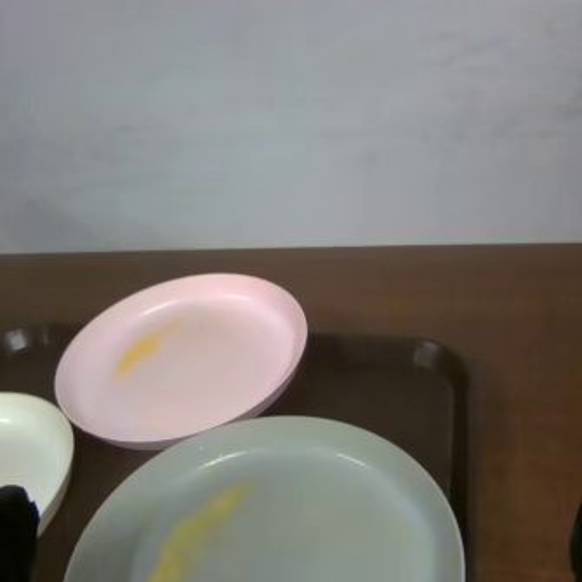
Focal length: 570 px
What do the fingertips have to move, sideways, up/down and forward/back, to reach the white plate seen at (280, 523)?
[1] 1 centimetre to the left, 16 centimetres down, 15 centimetres forward
[2] 1 centimetre to the left, 16 centimetres up, 15 centimetres forward
Answer: [1]
For alignment with the dark tray seen at (377, 383), would you move the gripper left or right?
[1] left
[2] right
Answer: [2]
What is the depth gap between the gripper fingertips and the dark tray seen at (377, 383), along the approach direction only?
[1] 7 centimetres
[2] 14 centimetres
[3] 53 centimetres
[4] 27 centimetres
Answer: [4]
